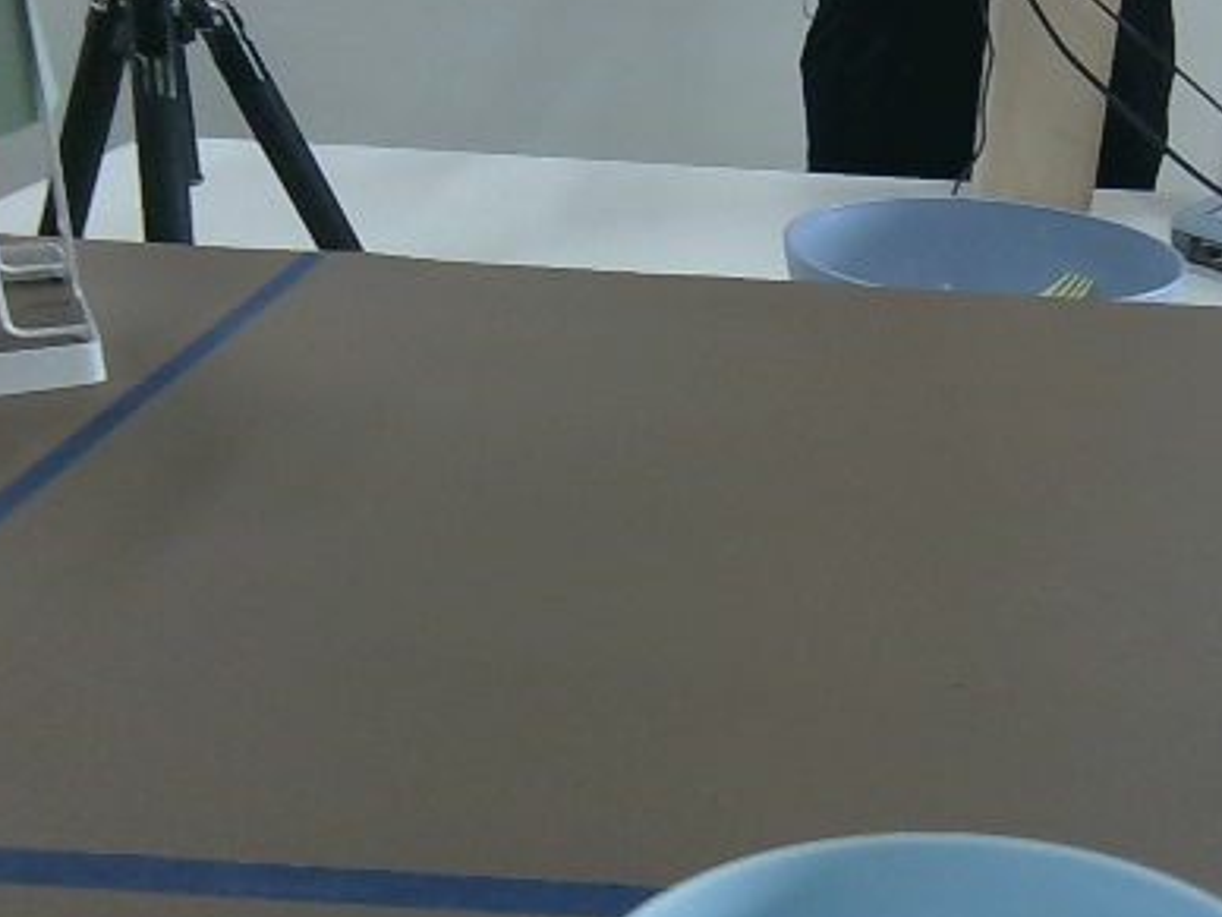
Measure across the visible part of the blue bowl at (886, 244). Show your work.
Physical span ~ 19.4 cm
Edges: (785, 234), (1178, 257)
Span in pixels = sqrt((1178 - 785)**2 + (257 - 234)**2) = 394 px
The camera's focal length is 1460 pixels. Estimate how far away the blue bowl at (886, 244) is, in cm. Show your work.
Distance = focal length * physical span / span in pixels = 1460 * 19.4 / 394 = 71.9 cm
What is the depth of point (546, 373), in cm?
51.3
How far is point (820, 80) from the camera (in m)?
1.588
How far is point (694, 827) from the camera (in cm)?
29.3
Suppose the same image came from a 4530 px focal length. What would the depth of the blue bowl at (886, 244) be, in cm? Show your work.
Distance = focal length * physical span / span in pixels = 4530 * 19.4 / 394 = 223.1 cm
